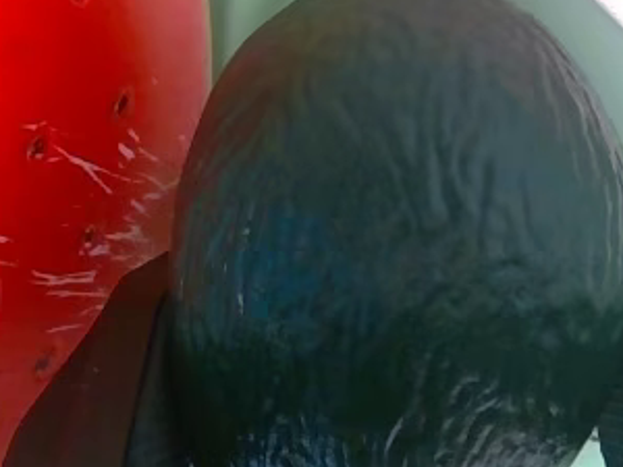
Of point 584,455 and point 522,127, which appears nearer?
point 522,127

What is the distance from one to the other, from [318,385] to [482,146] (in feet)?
0.108

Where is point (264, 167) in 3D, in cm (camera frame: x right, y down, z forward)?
(-0.5, -0.8, 9.4)

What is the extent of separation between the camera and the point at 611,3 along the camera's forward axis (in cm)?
13.1

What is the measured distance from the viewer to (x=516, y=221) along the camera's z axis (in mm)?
93

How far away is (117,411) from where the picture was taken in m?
0.095

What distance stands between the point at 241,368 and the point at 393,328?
0.019 metres

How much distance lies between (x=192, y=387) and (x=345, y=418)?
0.072 ft

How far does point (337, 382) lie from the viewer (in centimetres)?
9.4

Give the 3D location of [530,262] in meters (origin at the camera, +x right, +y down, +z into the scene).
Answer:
(0.025, 0.003, 0.093)

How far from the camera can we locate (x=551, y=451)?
104mm

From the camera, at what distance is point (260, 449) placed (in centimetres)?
10.1

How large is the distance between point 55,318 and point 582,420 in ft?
0.266

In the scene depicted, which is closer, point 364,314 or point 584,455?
point 364,314

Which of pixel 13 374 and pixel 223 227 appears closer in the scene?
pixel 223 227

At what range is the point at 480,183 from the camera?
0.092 m

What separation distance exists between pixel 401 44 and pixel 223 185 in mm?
27

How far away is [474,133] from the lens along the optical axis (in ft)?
0.303

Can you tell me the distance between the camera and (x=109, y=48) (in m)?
0.119

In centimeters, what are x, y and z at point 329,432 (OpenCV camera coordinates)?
(0.2, 2.3, 9.6)
